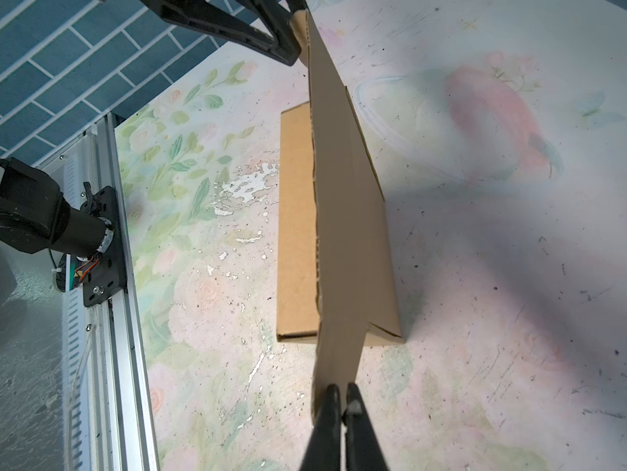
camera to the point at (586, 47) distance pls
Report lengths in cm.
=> About 29 centimeters.
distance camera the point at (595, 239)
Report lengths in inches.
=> About 9 inches.
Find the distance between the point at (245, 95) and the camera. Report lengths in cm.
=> About 48 centimeters.
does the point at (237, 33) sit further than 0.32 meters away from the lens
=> No.
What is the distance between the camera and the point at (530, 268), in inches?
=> About 9 inches.
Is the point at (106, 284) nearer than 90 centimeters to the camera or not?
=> Yes.
